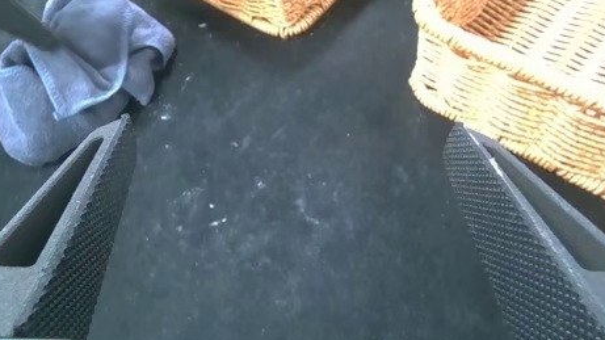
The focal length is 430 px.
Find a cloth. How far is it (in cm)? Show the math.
Position in the image: (67, 87)
Endpoints: (11, 153), (136, 5)
Size in pixels = √((136 − 11)² + (153 − 5)²) = 194 px
Physical size ≈ 14.7 cm
Depth = focal length × physical size ÷ size in pixels = 430 × 14.7 ÷ 194 = 32.6 cm
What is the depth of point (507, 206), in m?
0.095
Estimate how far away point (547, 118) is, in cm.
20.5
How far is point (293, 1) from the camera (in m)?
0.312
